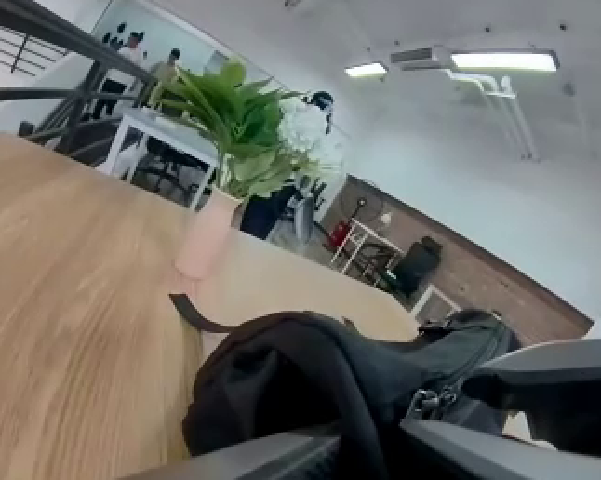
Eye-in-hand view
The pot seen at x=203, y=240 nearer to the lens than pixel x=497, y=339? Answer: No.
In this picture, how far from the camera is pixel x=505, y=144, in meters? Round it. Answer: Looks like 3.04 meters.
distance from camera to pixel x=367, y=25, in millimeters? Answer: Roughly 3848 millimeters.
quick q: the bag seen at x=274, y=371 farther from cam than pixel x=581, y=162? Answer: No.
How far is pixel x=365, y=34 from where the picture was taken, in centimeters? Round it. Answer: I'd say 409 centimeters.
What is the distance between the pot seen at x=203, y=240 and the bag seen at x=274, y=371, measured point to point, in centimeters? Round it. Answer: Approximately 31 centimeters.
